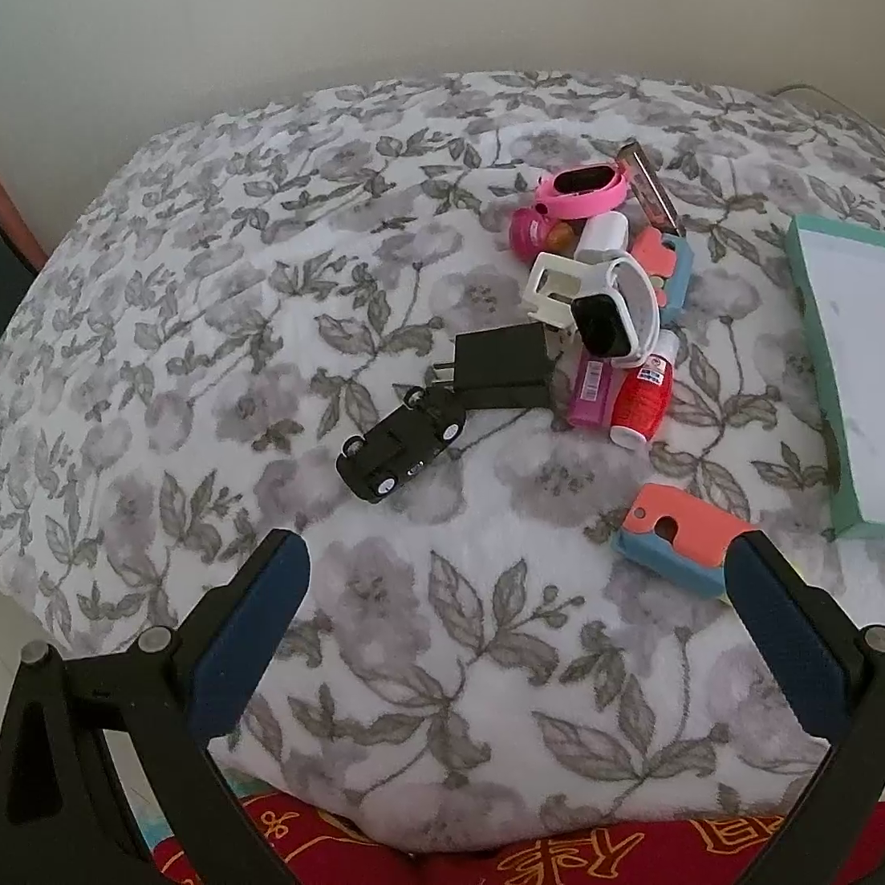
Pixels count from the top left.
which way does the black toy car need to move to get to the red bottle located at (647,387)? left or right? Right.
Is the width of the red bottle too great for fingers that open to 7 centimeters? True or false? False.
